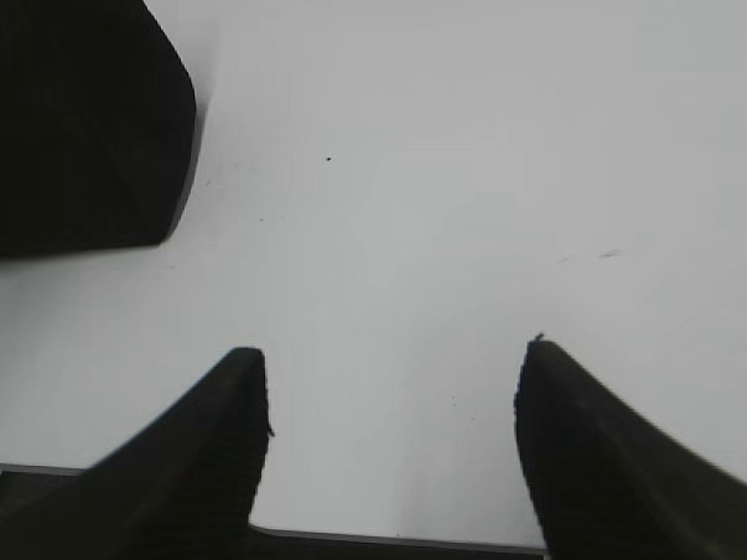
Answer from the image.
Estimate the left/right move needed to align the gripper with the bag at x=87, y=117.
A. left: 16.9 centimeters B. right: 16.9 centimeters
A.

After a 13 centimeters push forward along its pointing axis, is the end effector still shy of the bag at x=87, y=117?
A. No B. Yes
B.

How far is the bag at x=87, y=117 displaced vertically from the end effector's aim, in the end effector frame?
up: 0.7 centimeters

